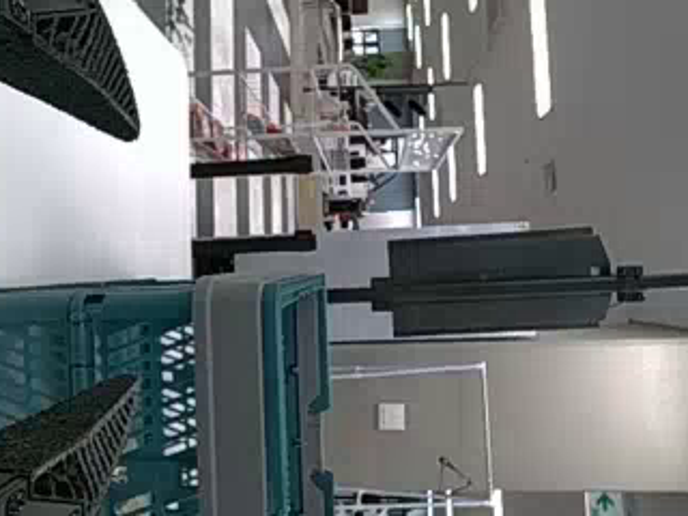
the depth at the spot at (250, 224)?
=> 4.28 meters
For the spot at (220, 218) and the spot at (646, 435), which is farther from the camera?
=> the spot at (220, 218)
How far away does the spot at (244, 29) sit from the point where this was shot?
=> 4.26 meters
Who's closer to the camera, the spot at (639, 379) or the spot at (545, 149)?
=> the spot at (639, 379)
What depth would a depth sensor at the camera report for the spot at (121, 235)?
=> 0.57 meters
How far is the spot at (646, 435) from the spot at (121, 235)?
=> 2.48 meters
